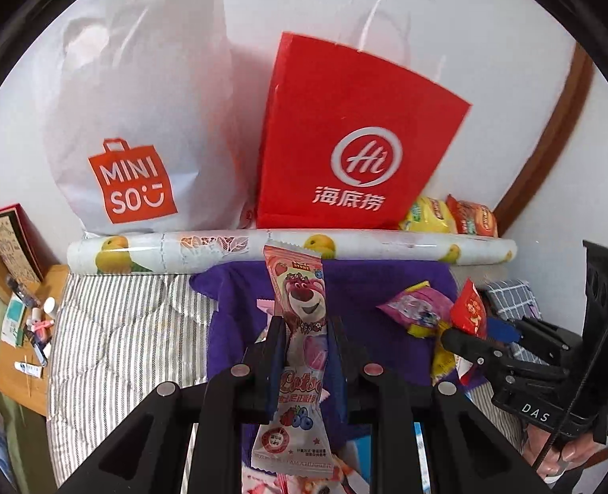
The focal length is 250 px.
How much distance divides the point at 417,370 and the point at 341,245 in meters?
0.19

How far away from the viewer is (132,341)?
210 millimetres

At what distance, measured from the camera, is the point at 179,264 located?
0.824 feet

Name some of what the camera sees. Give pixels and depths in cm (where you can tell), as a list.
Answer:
- striped bed (109, 343): 19.8 cm
- white Miniso bag (130, 144): 16.3 cm
- long pink bear snack packet (300, 303): 11.3 cm
- cluttered wooden table (27, 335)
- purple cloth (238, 303): 24.7 cm
- rolled fruit-print sheet (283, 235)

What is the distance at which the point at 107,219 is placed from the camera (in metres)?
0.21

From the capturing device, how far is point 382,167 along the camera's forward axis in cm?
27.3

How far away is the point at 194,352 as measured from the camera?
22.7 centimetres

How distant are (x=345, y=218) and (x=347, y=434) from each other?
0.27 meters

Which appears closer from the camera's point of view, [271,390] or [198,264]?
[271,390]

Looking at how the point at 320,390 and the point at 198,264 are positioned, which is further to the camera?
the point at 198,264

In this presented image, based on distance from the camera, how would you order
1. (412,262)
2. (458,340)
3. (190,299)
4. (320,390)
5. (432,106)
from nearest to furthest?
(320,390) < (458,340) < (432,106) < (190,299) < (412,262)

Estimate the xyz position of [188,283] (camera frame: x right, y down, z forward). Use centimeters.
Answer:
(-14.3, 4.4, 27.8)

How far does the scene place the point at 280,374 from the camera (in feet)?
0.30

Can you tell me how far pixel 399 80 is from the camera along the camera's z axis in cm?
18.8

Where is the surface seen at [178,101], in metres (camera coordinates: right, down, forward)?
(-0.099, -0.116, 0.150)

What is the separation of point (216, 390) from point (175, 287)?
0.24 m

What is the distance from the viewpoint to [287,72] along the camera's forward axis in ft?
0.57

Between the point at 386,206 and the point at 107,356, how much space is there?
406mm
